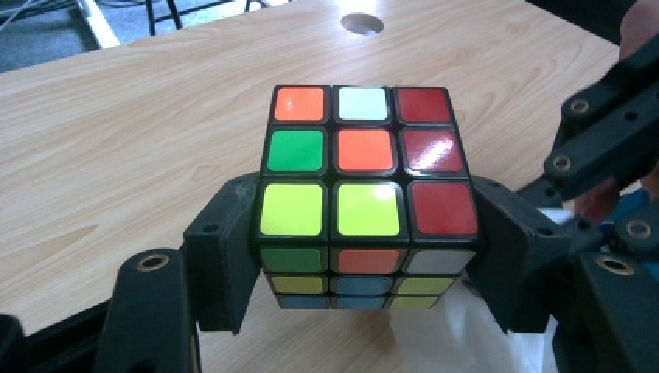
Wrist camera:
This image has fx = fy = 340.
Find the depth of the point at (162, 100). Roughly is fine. 0.28 m.
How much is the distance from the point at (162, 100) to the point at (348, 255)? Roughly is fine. 0.27 m.
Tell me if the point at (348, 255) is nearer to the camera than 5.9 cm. No.
